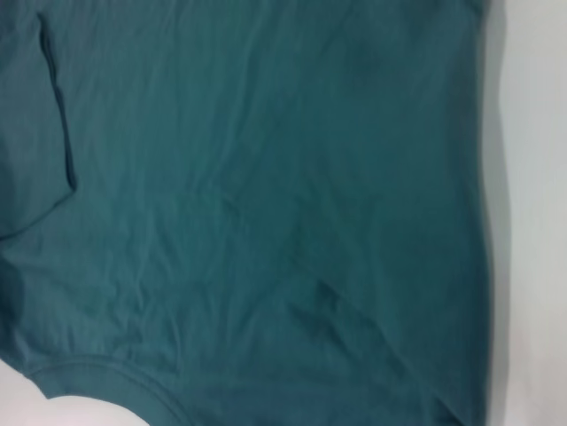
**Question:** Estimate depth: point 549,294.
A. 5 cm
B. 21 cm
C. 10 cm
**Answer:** B

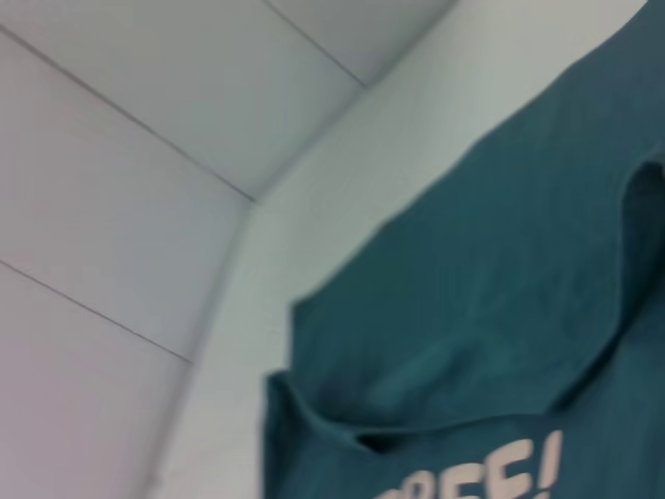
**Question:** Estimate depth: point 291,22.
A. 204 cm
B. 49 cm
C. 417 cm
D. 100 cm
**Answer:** D

